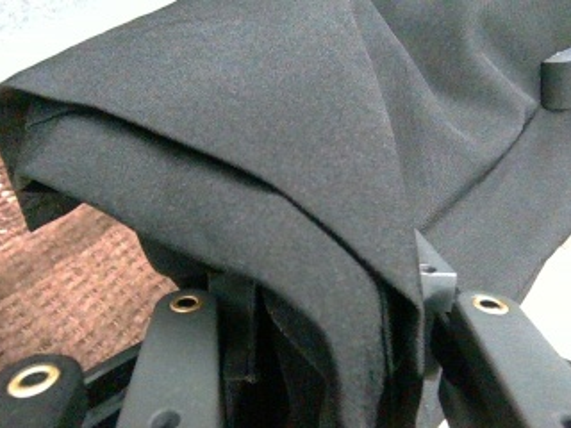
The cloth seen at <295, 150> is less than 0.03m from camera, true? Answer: No
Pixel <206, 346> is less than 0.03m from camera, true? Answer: No
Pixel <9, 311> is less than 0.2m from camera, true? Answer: No
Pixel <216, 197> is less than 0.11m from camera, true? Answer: Yes
